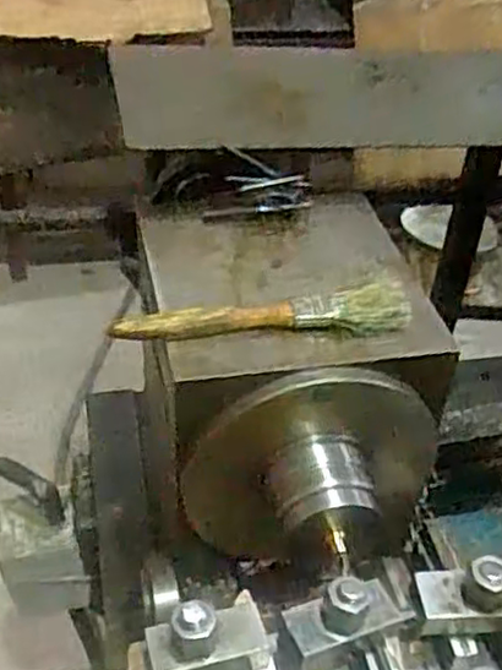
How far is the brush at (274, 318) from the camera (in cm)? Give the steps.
Edge pixels: (111, 340), (410, 302)
True span parallel to the image plane ~ 15.9 cm
Span in the image = sqrt((410 - 111)**2 + (340 - 302)**2) = 301 px
Focal length ~ 820 px
Distance from the camera = focal length * true span / span in the image = 820 * 15.9 / 301 = 43.3 cm
